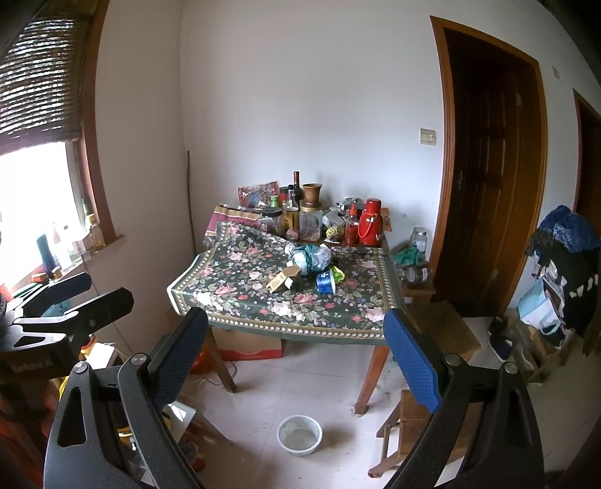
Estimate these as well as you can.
Q: Okay, and how long is the red flask at (370, 223)?
A: 19.0 centimeters
Q: From the camera, how far is the red flask at (370, 223)?
A: 87.0 centimeters
